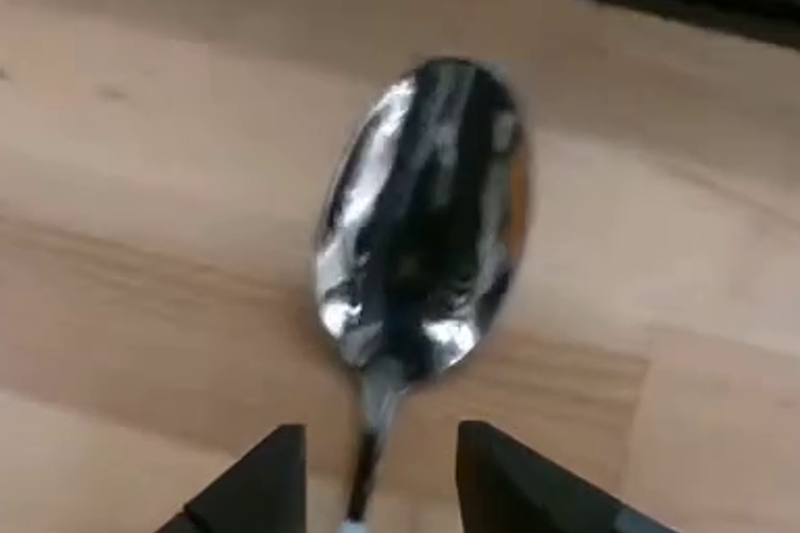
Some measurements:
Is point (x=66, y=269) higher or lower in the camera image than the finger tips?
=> Higher
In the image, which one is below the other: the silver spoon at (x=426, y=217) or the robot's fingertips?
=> The robot's fingertips
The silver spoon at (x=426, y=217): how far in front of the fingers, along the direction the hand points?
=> 0.014 m
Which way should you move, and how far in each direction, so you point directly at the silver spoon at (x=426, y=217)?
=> Right by 0.006 m, then up by 0.035 m
